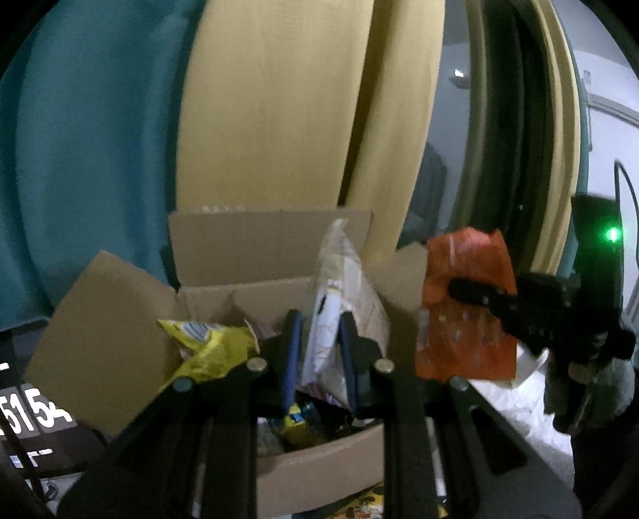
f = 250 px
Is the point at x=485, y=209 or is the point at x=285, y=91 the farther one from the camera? the point at x=485, y=209
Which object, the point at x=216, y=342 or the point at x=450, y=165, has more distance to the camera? the point at x=450, y=165
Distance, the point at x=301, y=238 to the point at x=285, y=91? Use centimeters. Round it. roughly 18 cm
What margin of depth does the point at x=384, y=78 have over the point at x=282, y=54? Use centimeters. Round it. roughly 4 cm
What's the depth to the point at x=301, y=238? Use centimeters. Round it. roughly 31 cm
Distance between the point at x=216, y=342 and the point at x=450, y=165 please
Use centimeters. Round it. roughly 108 cm
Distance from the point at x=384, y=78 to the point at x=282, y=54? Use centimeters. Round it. roughly 12 cm
